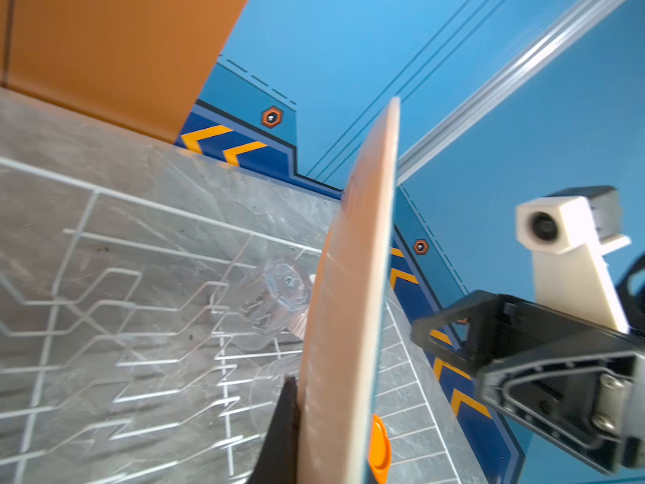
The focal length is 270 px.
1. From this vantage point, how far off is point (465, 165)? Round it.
74 cm
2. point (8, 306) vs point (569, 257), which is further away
point (8, 306)
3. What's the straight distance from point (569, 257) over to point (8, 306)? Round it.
42 cm
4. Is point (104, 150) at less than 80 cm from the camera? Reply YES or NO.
YES
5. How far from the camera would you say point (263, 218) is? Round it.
52 cm
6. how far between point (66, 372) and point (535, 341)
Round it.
37 cm
